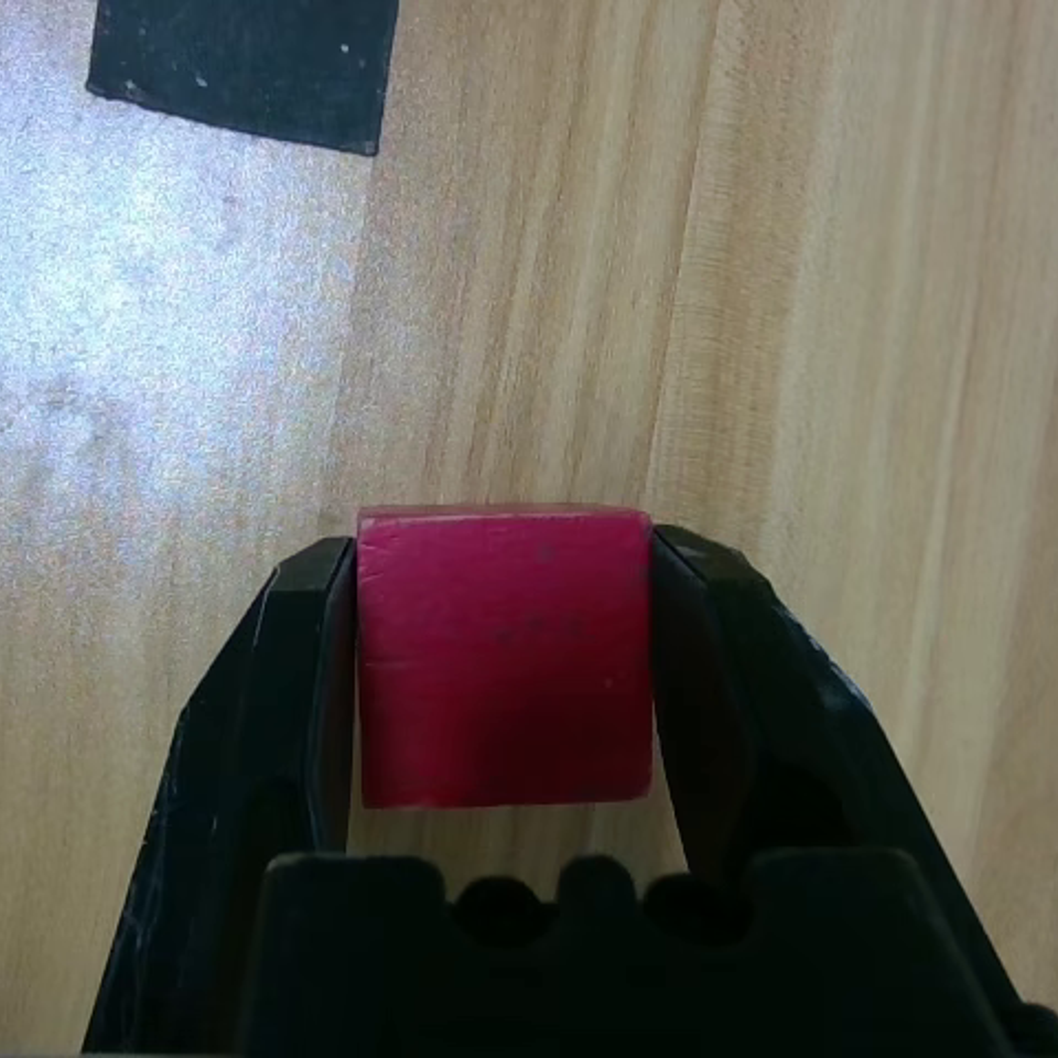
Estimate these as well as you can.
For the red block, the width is 3.8 centimetres.
